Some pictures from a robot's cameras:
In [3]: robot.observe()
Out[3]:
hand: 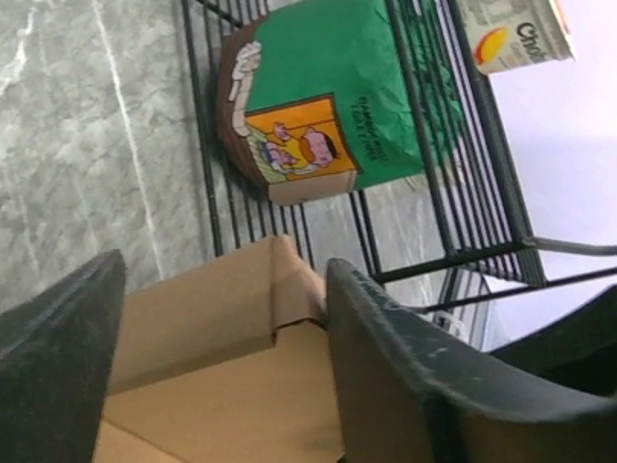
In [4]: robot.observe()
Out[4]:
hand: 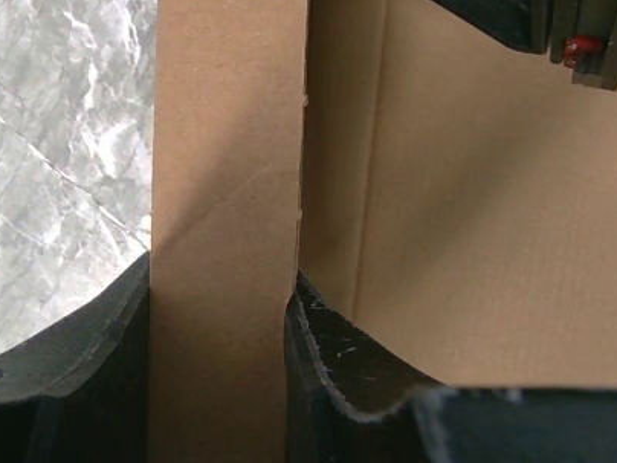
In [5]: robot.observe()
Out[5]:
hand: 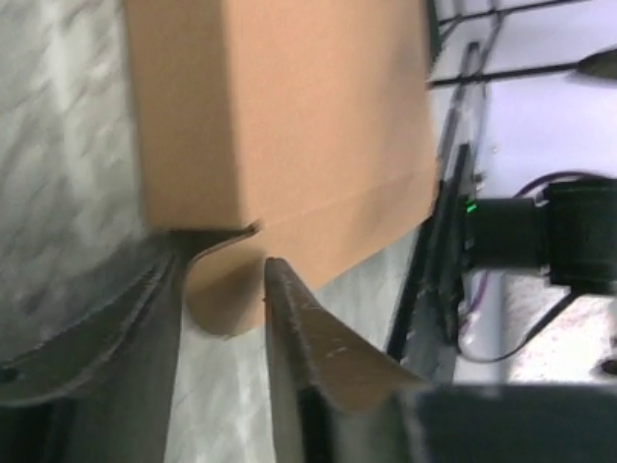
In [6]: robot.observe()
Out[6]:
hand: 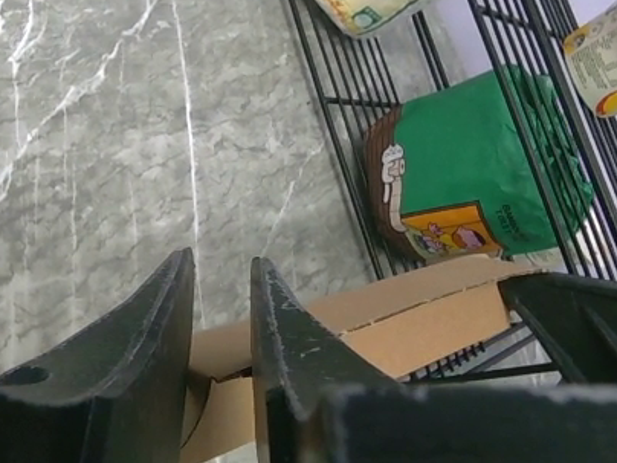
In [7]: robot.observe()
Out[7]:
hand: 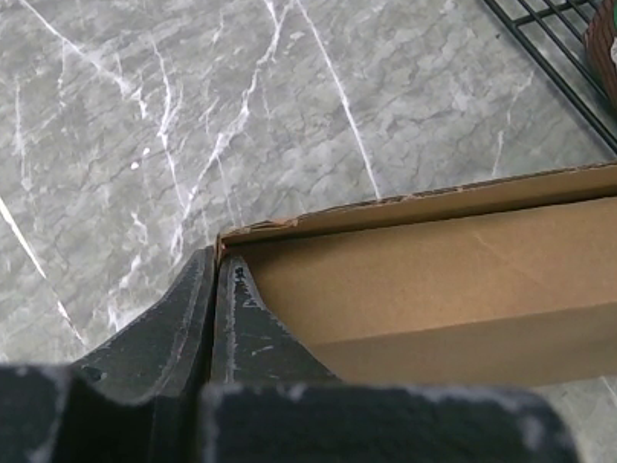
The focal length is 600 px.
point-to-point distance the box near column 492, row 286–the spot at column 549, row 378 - 130 millimetres
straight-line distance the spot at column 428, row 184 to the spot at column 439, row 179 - 7 millimetres
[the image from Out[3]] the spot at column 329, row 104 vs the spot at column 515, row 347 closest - The spot at column 515, row 347
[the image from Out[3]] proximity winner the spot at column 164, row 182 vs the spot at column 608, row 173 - The spot at column 164, row 182
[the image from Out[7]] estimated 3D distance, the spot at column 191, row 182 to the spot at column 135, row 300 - 70 millimetres
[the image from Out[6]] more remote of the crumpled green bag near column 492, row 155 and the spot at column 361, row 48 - The spot at column 361, row 48
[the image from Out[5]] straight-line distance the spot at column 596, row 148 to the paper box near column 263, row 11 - 707 millimetres
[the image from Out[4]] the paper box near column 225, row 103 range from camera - 108 millimetres
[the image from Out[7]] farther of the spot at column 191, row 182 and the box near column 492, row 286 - The spot at column 191, row 182
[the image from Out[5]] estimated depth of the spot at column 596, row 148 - 753 millimetres
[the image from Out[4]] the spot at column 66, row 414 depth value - 67 millimetres
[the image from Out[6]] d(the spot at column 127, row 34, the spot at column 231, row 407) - 267 millimetres
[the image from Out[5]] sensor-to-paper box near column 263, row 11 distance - 144 millimetres
